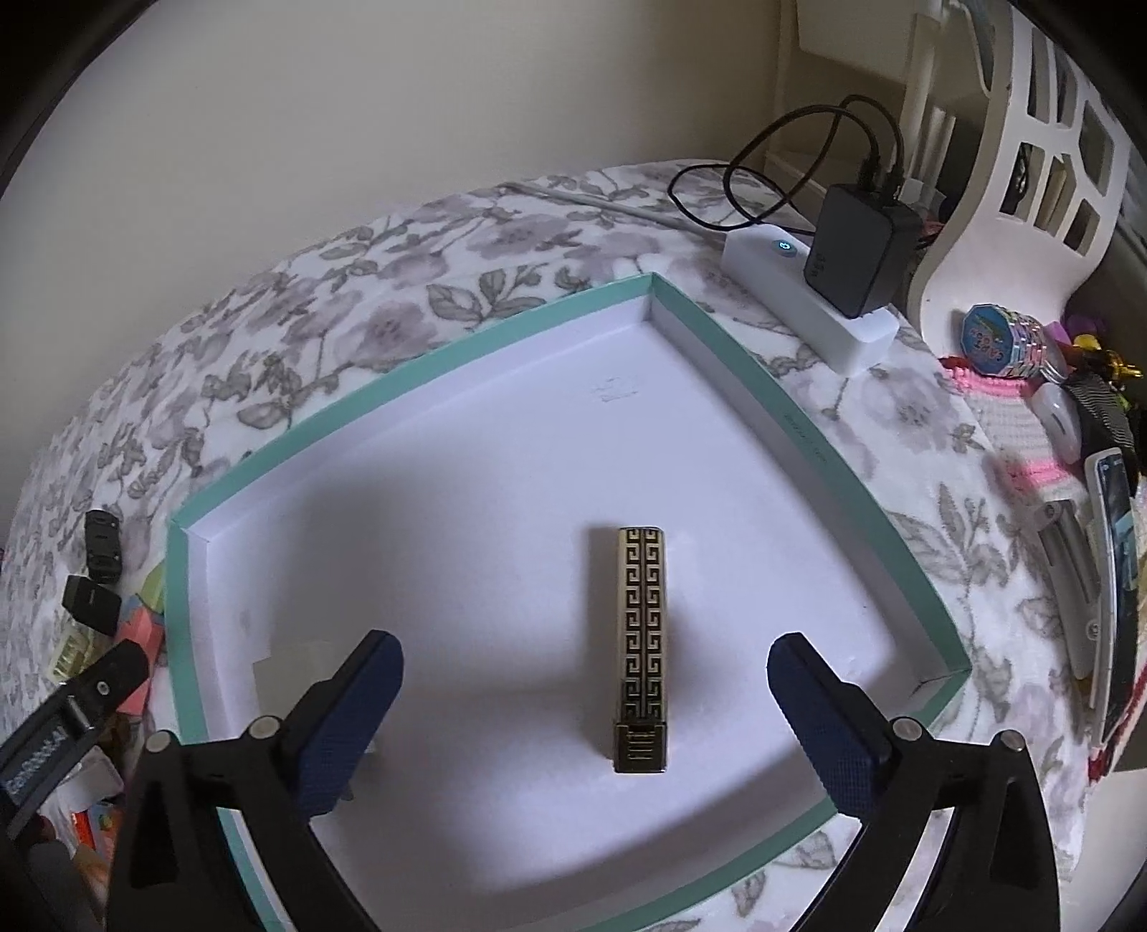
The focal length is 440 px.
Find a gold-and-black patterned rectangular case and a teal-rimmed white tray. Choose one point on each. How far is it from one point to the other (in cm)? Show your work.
Gold-and-black patterned rectangular case: pixel (640, 649), depth ~ 12.7 cm
Teal-rimmed white tray: pixel (725, 341), depth ~ 17.8 cm
Offset across the image ~ 12.4 cm
Depth offset = 17.8 - 12.7 = 5.1 cm
Distance = sqrt(offset across the image**2 + depth offset**2) = sqrt(12.4**2 + 5.1**2) = 13.4 cm
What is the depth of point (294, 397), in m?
0.22
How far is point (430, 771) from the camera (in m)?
0.13
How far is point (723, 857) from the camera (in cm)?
10.7
